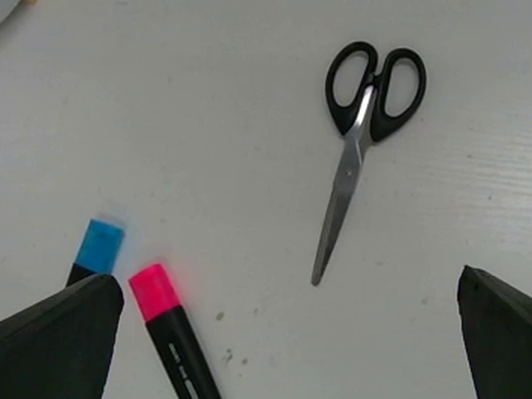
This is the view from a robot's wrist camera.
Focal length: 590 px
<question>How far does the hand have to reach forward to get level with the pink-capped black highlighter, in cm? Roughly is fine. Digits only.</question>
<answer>10</answer>
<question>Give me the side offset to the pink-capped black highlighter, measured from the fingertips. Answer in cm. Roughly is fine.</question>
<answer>8 left</answer>
